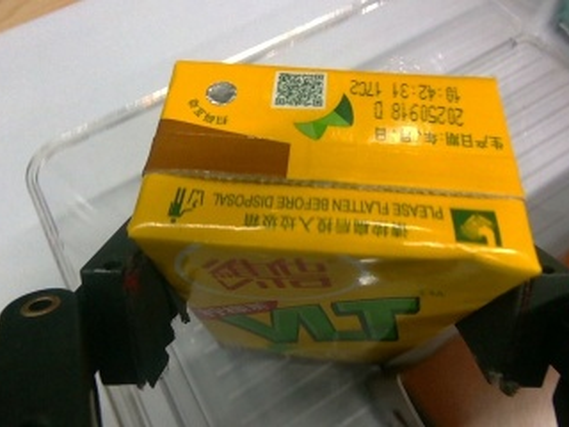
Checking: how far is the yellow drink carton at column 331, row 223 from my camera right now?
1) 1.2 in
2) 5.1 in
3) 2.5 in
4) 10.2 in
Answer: 3
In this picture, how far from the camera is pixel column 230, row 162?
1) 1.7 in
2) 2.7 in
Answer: 2
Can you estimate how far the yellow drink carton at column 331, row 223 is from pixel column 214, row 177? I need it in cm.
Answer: 2.2 cm.
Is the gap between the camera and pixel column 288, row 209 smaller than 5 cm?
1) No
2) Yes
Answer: 1
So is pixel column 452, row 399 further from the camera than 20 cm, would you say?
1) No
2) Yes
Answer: 1
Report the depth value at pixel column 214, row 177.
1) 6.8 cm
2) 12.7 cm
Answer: 1
